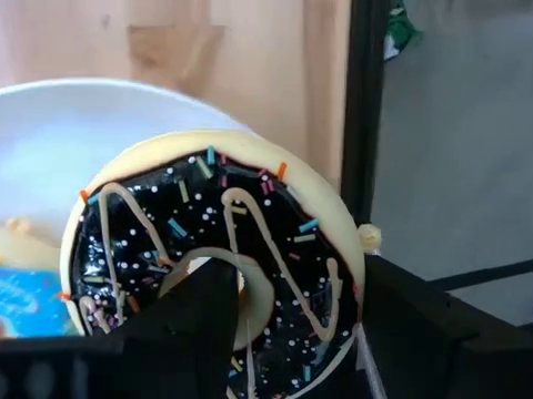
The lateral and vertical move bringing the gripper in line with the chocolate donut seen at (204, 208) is 2.4 cm left and 2.7 cm up.
